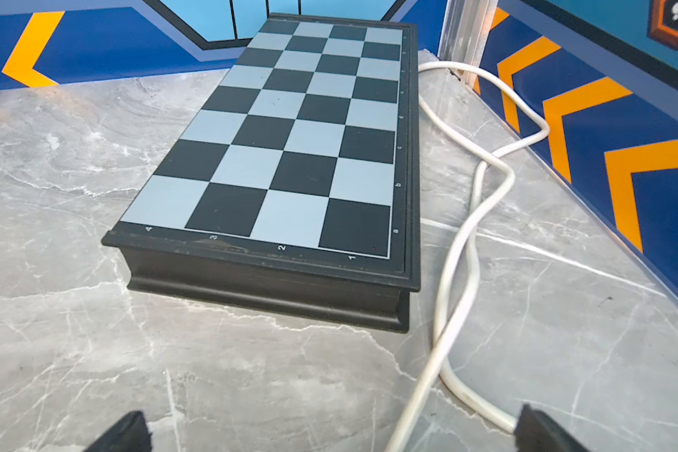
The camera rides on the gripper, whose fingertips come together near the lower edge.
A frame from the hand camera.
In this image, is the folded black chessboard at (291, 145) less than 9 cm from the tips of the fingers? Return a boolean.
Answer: false
